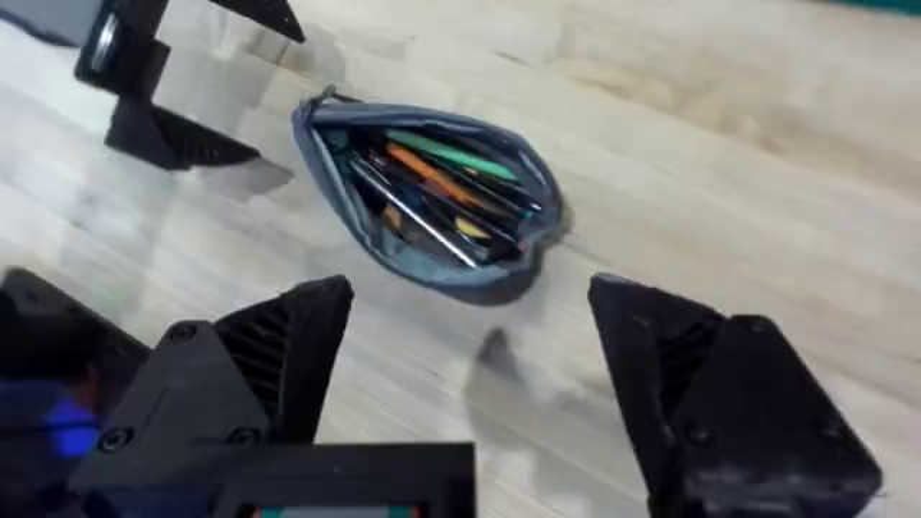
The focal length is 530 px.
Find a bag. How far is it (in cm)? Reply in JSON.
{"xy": [420, 265], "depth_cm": 36.7}
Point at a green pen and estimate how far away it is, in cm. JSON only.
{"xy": [405, 137], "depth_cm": 41.8}
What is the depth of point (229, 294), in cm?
47.5
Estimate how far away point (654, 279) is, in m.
0.41
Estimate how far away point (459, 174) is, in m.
0.42
